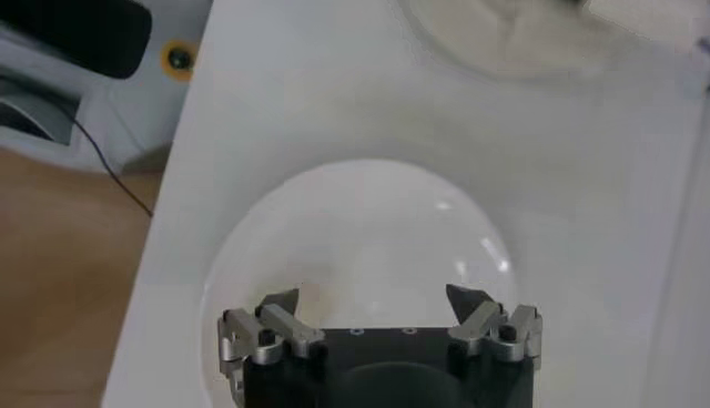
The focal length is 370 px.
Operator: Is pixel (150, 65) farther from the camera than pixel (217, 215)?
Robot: yes
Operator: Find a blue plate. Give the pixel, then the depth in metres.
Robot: no blue plate visible
